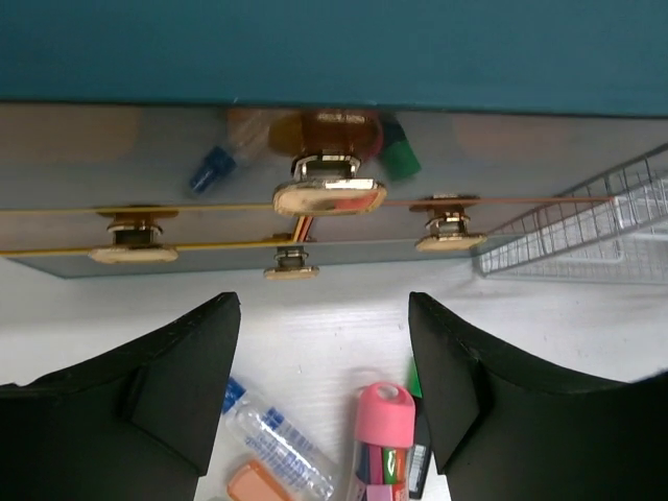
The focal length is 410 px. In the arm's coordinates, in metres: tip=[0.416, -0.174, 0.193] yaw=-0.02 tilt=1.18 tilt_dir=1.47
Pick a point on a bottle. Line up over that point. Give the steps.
Bottle: pixel (307, 474)
Spot straight below the gripper: (287, 339)
Error right in the image ≈ 0.015 m
Error up in the image ≈ -0.092 m
Image right, in the arm's axes = (cos(yaw), sin(yaw)) = (cos(-0.02), sin(-0.02)) = (1.000, -0.020)
Image up, in the arm's axes = (-sin(yaw), cos(yaw)) = (0.020, 1.000)
Move = error right × image right + error up × image up = 0.015 × (1.000, -0.020) + (-0.092) × (0.020, 1.000) = (0.013, -0.092) m
Target = tip + move = (0.416, -0.174) + (0.013, -0.092) = (0.429, -0.266) m
Distance to move = √(0.013² + (-0.092)²) = 0.093 m
Lined up already (within 0.02 m)? 0.093 ≥ 0.02, so no
